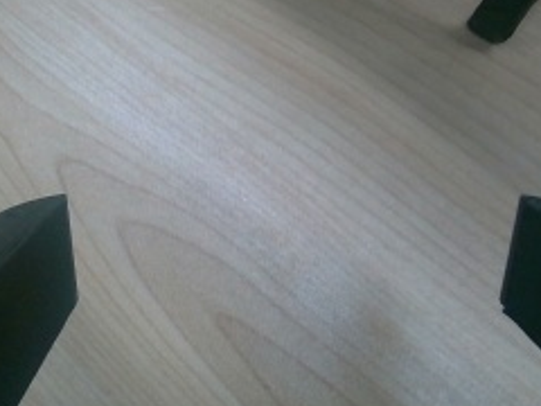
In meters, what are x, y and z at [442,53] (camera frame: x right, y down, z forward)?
(0.061, -0.053, 0.174)

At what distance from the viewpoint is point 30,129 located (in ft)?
0.511

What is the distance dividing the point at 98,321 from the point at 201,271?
3.3cm

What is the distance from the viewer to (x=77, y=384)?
0.450 feet

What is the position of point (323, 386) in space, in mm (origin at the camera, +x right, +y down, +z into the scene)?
(15, 52, 142)

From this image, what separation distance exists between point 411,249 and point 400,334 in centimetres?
2.6

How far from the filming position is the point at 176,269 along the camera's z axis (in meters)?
0.148

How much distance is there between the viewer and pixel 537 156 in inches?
6.52

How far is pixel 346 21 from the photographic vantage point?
17.5cm

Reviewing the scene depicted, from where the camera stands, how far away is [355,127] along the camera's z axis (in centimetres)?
16.4

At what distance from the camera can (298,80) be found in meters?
0.167

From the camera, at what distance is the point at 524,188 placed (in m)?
0.162

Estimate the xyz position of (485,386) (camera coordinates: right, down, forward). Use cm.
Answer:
(6.0, 5.2, 14.3)

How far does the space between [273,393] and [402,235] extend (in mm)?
61

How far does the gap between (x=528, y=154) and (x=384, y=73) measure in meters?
0.054

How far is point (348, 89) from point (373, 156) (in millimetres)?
25

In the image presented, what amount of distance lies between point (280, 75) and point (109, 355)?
0.104 meters

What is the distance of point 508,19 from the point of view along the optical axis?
16.5 centimetres
